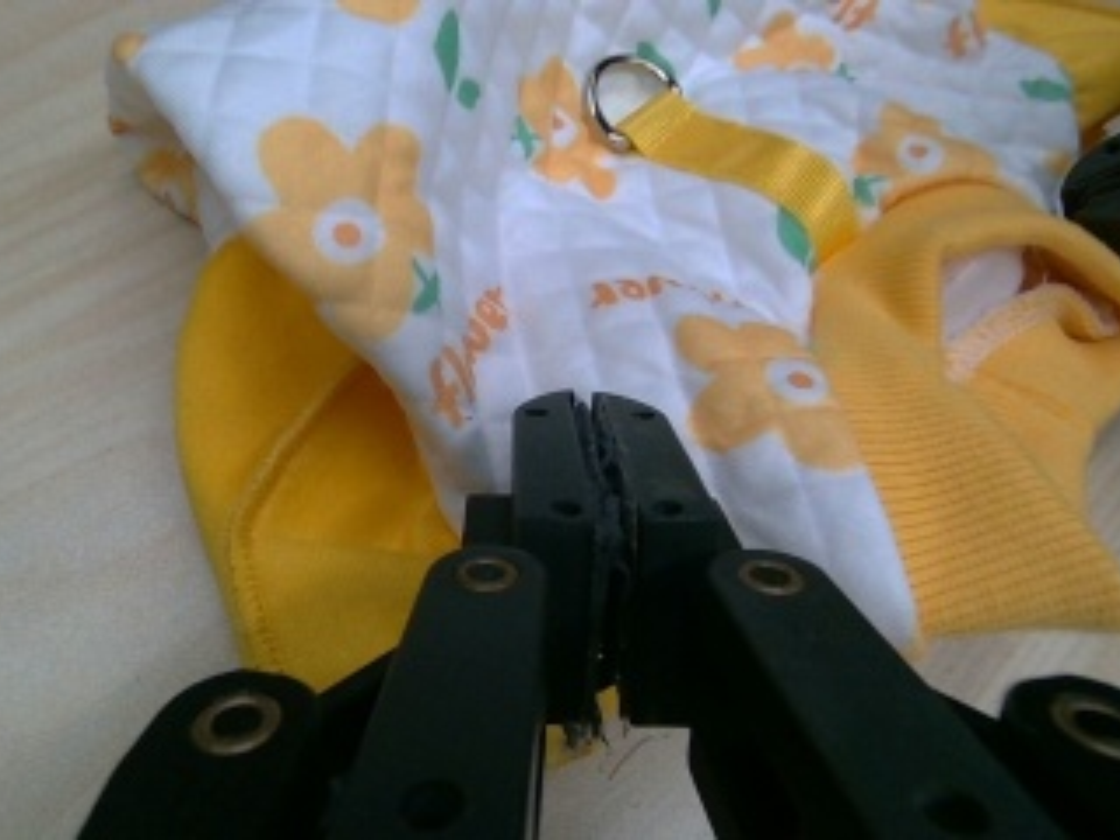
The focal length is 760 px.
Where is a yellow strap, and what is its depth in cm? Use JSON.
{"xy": [701, 145], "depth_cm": 15.3}
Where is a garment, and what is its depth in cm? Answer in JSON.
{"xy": [470, 264], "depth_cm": 11.0}
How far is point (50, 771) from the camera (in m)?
0.100
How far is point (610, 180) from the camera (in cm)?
14.6
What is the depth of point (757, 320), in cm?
10.6
